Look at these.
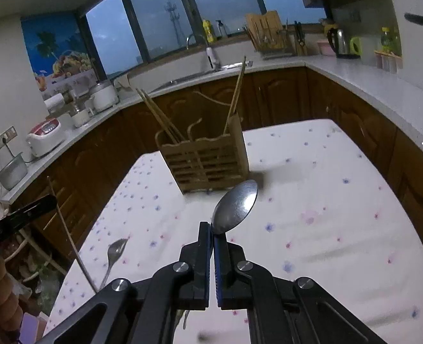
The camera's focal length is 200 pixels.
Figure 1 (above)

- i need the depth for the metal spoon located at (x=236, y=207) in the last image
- 3.9 in
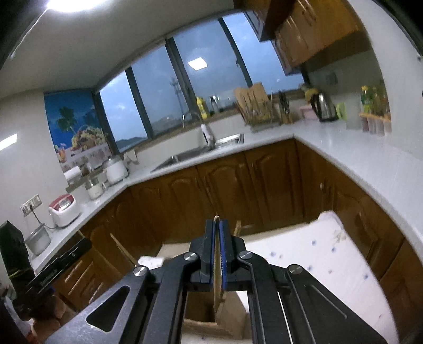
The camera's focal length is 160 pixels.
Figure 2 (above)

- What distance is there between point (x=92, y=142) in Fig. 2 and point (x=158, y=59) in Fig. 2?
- 52.1 in
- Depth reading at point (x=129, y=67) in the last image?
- 59.4 in
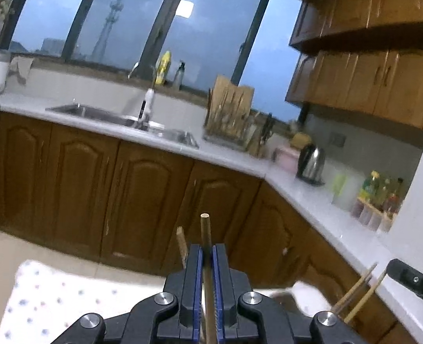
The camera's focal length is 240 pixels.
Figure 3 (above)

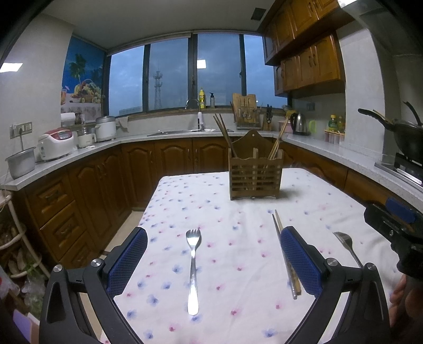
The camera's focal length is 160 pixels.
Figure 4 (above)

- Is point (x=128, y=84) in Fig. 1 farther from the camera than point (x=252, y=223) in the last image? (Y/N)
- Y
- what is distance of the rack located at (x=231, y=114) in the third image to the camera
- 57.2 in
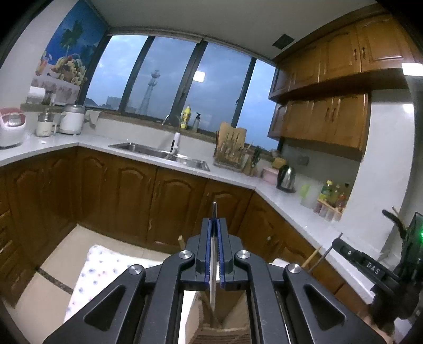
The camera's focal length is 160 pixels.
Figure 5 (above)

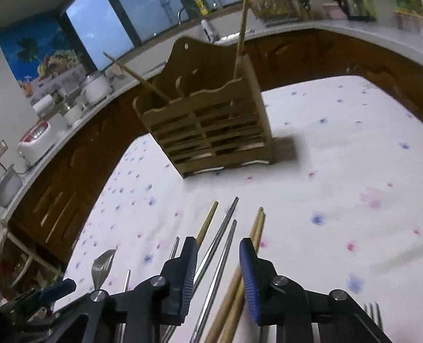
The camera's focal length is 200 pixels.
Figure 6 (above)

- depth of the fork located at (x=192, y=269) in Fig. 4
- 9.2 in
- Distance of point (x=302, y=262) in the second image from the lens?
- 11.4 in
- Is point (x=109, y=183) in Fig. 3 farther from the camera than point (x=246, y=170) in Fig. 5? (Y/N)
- N
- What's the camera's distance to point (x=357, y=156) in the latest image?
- 7.9 in
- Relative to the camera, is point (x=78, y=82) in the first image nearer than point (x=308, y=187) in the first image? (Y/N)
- N
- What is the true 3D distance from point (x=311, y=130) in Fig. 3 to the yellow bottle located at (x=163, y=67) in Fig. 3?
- 47.2 in
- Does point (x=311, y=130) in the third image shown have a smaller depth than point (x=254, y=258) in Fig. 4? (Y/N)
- N
